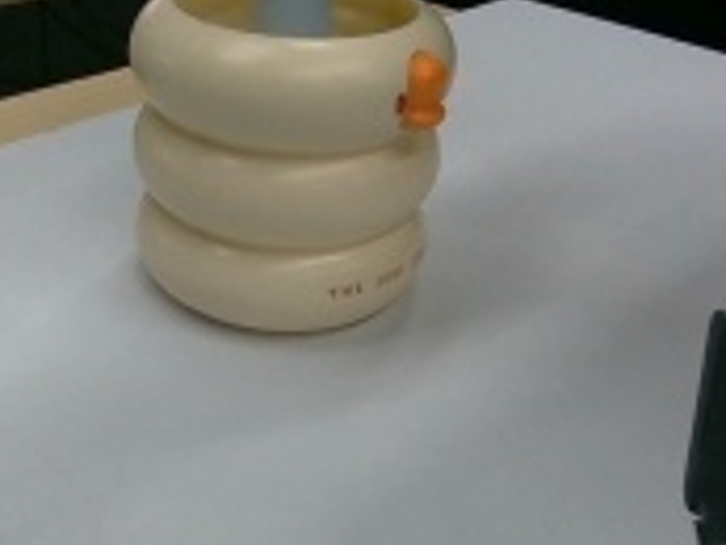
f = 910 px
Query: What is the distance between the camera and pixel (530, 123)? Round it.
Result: About 50 cm
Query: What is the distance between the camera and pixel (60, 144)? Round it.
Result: About 42 cm
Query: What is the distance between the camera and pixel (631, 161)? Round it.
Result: About 47 cm
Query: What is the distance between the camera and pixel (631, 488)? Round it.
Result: About 27 cm
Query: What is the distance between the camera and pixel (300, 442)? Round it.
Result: About 27 cm
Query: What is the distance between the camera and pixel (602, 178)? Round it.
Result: About 45 cm
